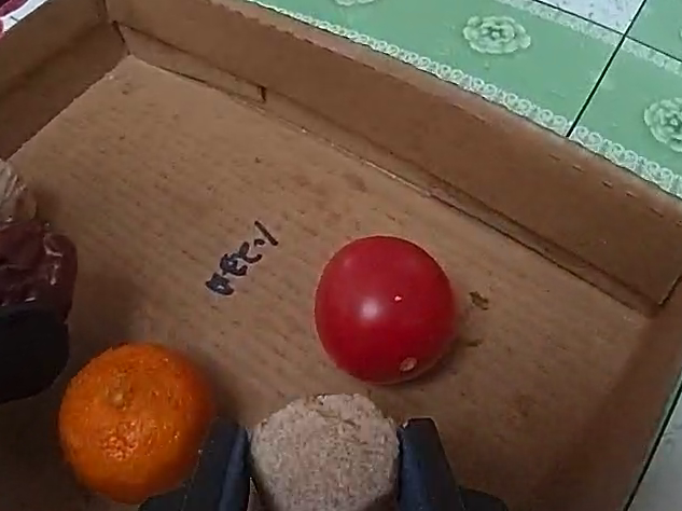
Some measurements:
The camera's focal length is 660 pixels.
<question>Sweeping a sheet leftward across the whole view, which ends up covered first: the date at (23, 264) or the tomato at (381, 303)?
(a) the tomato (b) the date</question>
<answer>a</answer>
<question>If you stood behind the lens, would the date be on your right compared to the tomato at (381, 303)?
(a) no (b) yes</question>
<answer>a</answer>
